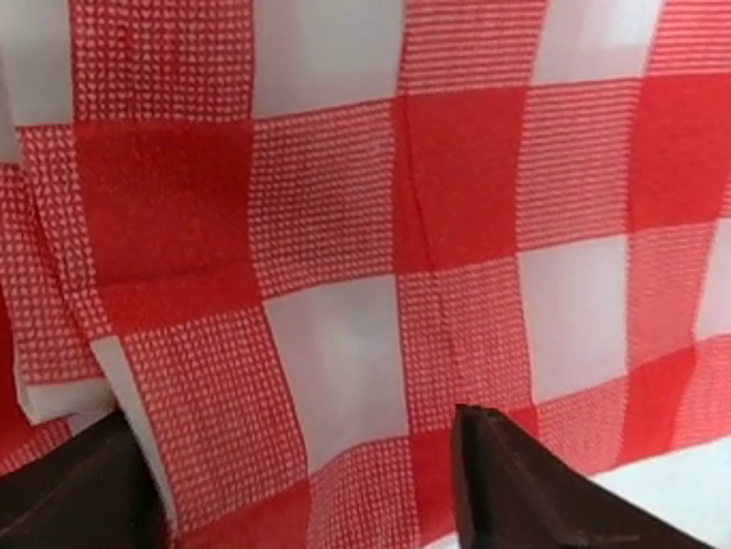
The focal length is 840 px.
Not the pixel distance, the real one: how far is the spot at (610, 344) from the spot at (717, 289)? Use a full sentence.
The spot at (717, 289) lies at a distance from the spot at (610, 344) of about 33 millimeters.

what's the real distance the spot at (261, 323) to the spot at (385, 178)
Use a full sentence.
As the crow flies, the spot at (261, 323) to the spot at (385, 178) is 33 millimeters.

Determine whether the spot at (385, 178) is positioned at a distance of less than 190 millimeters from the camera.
yes

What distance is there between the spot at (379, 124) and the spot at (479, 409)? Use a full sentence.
From the spot at (379, 124) to the spot at (479, 409) it is 53 millimeters.

